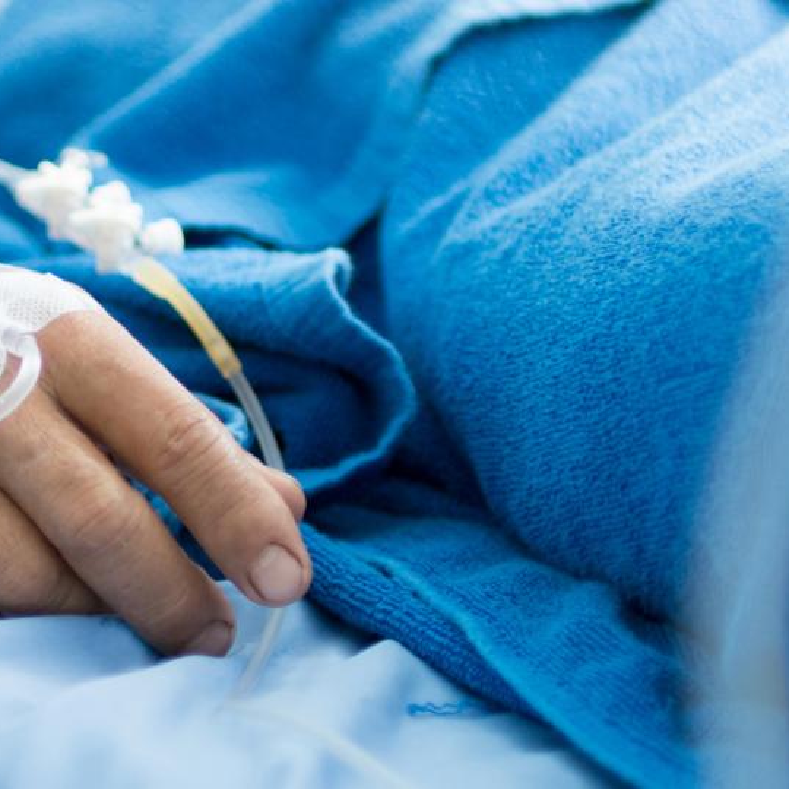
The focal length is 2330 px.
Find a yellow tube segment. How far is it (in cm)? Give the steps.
Pixel: (187, 311)
Edge pixels: (138, 259), (238, 370)
Span in the image = √((238 - 138)² + (370 - 259)²) = 149 px
Actual span ≈ 4.3 cm
Depth = focal length · actual span / span in the image = 2330 · 4.3 / 149 = 67.2 cm
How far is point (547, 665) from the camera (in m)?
0.581
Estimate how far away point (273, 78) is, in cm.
81.3
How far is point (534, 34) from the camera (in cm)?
74.7
